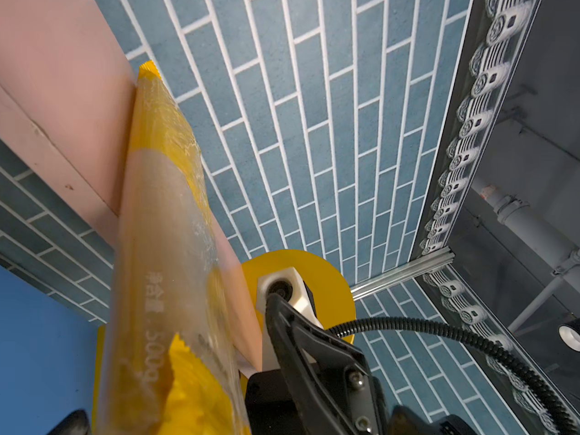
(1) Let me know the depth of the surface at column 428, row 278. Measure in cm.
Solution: Approximately 95.7 cm
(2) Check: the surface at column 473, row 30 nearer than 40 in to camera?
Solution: Yes
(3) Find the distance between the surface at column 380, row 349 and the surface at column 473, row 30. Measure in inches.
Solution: Approximately 26.6 in
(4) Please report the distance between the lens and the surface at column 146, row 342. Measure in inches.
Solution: Approximately 2.9 in
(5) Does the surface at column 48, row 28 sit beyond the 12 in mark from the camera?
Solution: No
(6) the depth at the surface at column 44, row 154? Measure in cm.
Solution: Approximately 9.3 cm
